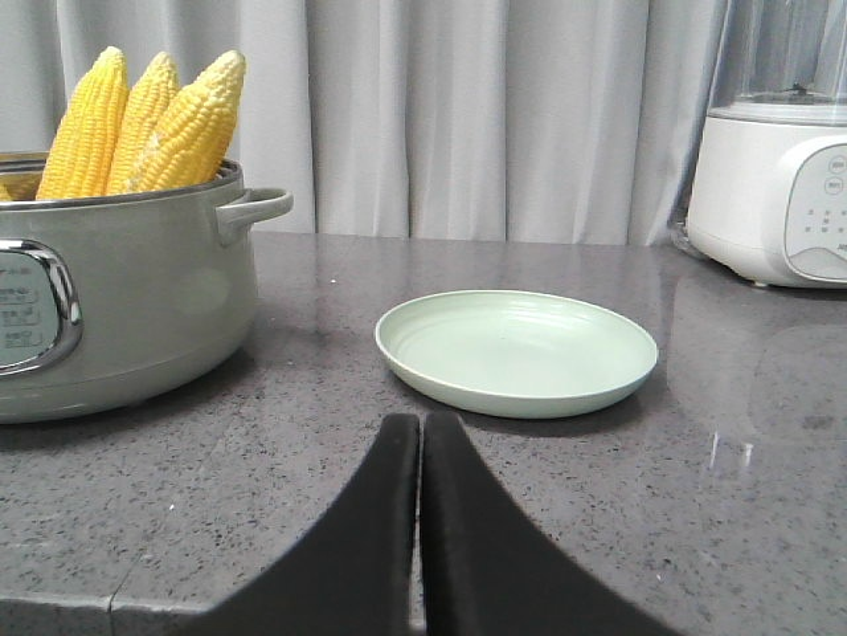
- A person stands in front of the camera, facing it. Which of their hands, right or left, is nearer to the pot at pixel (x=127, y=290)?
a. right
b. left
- a
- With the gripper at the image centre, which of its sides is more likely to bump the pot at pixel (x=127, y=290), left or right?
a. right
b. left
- b
